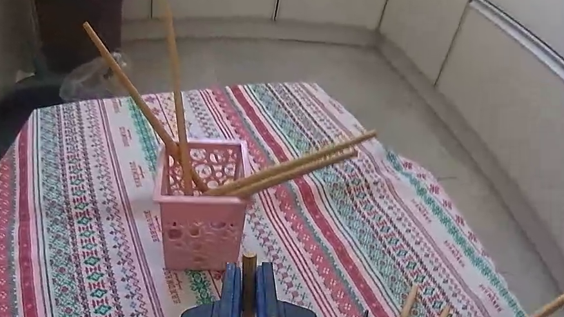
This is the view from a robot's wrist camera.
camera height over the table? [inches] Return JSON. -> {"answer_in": 12.9}
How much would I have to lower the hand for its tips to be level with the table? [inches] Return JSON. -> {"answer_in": 8.3}
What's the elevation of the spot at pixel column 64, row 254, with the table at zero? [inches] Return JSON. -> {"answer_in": 0.0}
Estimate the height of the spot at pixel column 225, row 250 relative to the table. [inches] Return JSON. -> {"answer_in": 1.2}
